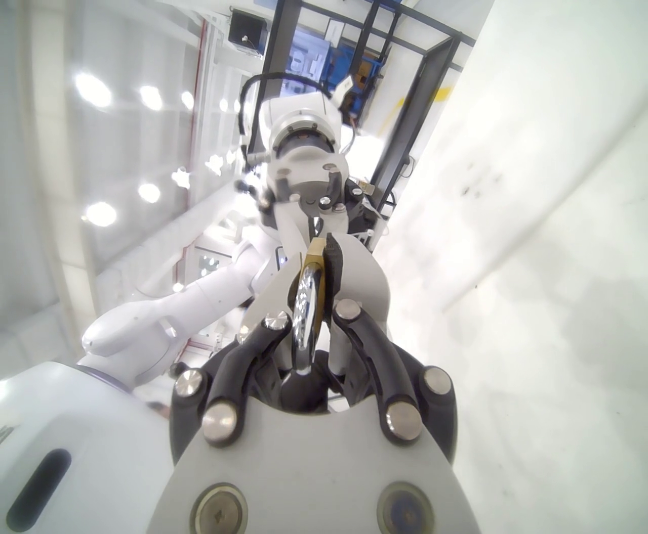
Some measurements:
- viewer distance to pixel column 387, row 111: 3421 mm
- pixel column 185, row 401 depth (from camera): 67 mm
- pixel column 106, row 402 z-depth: 260 mm
